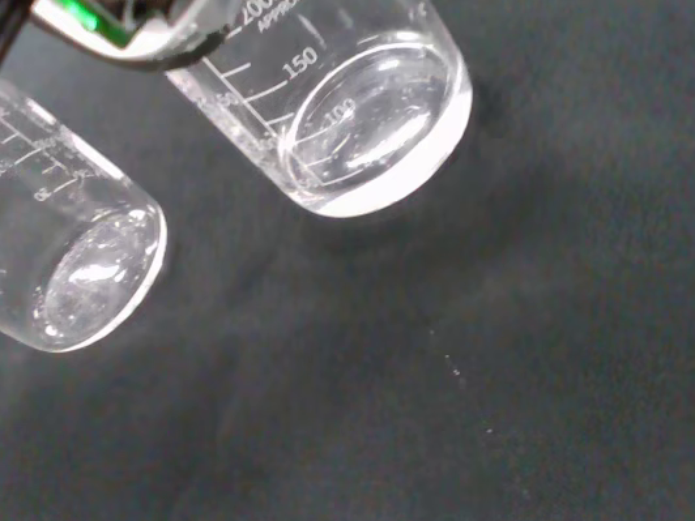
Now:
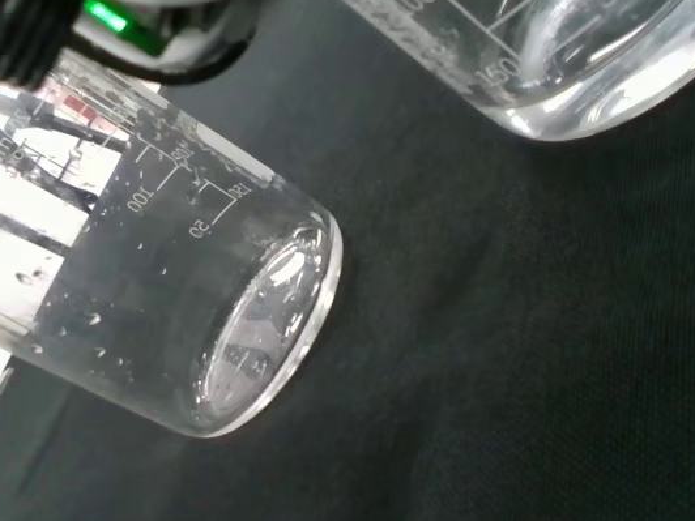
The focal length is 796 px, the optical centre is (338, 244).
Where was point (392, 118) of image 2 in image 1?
[202, 137]
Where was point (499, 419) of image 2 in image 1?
[278, 360]
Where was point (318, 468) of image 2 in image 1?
[156, 378]
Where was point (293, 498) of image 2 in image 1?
[138, 395]
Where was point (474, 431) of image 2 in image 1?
[264, 365]
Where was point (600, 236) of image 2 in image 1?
[338, 271]
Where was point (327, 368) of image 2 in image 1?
[158, 316]
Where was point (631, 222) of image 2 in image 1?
[354, 267]
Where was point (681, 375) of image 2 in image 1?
[367, 349]
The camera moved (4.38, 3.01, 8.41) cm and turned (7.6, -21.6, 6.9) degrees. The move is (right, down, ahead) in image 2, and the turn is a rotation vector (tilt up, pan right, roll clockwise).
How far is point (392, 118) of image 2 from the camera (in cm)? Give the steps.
Same point in image 1: (202, 137)
Lens distortion: small
Without the rotation = (202, 137) rotated by (-7.6, 21.6, -6.9) degrees = (500, 243)
Shift in y = 243 - 118 = 125 px
Pixels from centre = 243 - 244 = -1 px
Depth = (focal length * move down - pixels from centre * move ahead) / shift = (796 * 3.01 - (-1) * 8.41) / 125 = (2395.96 - (-8.41)) / 125 = 2404.37 / 125 = 19.2 cm
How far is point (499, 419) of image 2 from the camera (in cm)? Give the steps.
Same point in image 1: (278, 360)
Lens distortion: small
Without the rotation = (278, 360) rotated by (-7.6, 21.6, -6.9) degrees = (611, 468)
Shift in x = 611 - 499 = 112 px
Pixels from centre = 611 - 338 = 273 px
Depth = (focal length * move right - pixels from centre * move ahead) / shift = (796 * 4.38 - 273 * 8.41) / 112 = (3486.48 - 2295.93) / 112 = 1190.55 / 112 = 10.6 cm
